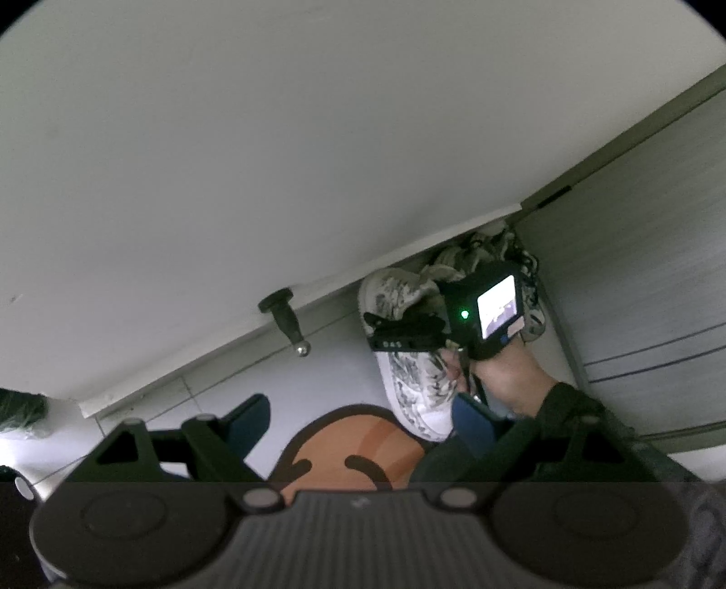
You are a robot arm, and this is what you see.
Q: Am I right that the point at (x=210, y=188) is closer to the camera than the point at (x=526, y=291), or not?
A: yes
Q: Give the 3D distance separating the point at (x=267, y=64) and the point at (x=484, y=50). [meters]
A: Looks like 0.107 m.
Q: Can you tell how far the point at (x=427, y=97) is from the camera? [meters]
A: 0.145 m, roughly.
Q: How far off is the point at (x=427, y=394) from the point at (x=78, y=371)? [meters]
A: About 0.425 m, straight-line.
Q: Tell me if the point at (x=484, y=50) is beyond 0.08 m from the camera.
A: yes
Q: In terms of distance to the camera, which is greater: the point at (x=427, y=394) or the point at (x=267, y=64)?
A: The more distant is the point at (x=427, y=394).
Q: what is distance of the point at (x=78, y=371) to the camera
[meters]
A: The camera is 0.211 m from the point at (x=78, y=371).
